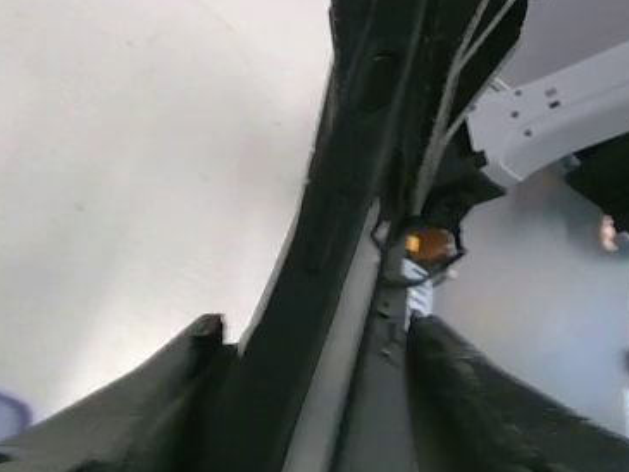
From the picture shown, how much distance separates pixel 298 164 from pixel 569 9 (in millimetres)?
382

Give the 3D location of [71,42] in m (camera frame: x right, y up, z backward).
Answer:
(-0.184, 0.147, -0.515)

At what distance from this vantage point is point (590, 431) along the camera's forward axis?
0.275 ft

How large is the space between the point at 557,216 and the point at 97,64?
0.59 m

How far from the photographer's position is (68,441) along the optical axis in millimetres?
79

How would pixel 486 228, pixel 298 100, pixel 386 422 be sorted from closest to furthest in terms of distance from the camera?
pixel 386 422, pixel 298 100, pixel 486 228

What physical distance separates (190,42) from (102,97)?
4.46 inches

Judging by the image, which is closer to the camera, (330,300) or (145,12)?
(330,300)

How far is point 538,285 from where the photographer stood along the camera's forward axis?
76.8cm

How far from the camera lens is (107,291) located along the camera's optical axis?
1.484 feet

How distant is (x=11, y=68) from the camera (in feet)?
1.56

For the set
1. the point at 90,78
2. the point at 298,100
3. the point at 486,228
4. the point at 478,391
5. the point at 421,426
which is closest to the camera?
the point at 478,391

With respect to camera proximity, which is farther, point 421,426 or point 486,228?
point 486,228

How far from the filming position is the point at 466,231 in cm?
72.1

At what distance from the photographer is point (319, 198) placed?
10.9 cm

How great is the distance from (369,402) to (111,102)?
0.31 metres

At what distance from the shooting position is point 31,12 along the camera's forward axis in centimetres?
50.3

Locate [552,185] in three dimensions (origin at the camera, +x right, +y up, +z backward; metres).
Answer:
(0.310, 0.066, -0.876)

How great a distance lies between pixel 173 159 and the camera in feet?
1.74

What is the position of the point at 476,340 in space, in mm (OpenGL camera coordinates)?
(160, -103, -663)

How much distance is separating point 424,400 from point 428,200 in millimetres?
452

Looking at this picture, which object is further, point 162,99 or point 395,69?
point 162,99

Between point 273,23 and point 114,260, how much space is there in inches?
12.45
